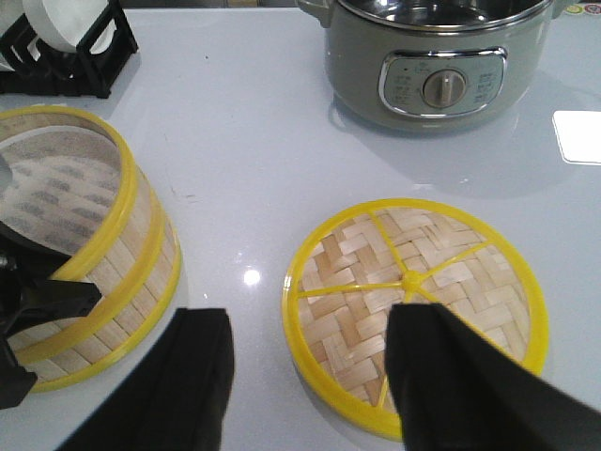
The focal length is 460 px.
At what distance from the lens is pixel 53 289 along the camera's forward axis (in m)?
0.288

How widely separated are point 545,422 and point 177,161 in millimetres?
522

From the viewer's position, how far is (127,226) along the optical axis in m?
0.347

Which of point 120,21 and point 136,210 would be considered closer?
point 136,210

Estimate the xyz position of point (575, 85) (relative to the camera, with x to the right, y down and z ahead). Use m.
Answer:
(0.342, -0.159, 0.575)

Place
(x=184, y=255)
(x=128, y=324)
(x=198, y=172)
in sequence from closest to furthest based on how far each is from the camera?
1. (x=128, y=324)
2. (x=184, y=255)
3. (x=198, y=172)

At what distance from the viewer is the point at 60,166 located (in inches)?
16.66

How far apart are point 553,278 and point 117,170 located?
402 mm

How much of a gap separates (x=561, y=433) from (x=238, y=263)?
40.3 centimetres

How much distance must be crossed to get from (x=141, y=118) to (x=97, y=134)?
0.632ft

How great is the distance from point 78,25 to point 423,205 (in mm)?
502

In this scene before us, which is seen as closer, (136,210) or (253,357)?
(136,210)

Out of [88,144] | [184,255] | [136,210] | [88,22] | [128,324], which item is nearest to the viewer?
[136,210]

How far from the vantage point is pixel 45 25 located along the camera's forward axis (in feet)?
1.838

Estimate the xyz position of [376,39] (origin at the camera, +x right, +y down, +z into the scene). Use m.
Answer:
(0.076, -0.170, 0.451)

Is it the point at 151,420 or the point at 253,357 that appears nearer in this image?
the point at 151,420

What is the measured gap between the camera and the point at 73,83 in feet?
2.042

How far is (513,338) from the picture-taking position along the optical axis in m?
0.363

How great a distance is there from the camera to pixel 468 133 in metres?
0.538

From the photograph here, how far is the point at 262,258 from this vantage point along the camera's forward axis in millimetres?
455

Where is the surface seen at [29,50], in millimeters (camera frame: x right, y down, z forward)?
(-367, -225, 639)

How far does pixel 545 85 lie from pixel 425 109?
0.211 meters

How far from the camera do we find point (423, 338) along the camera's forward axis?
95 mm
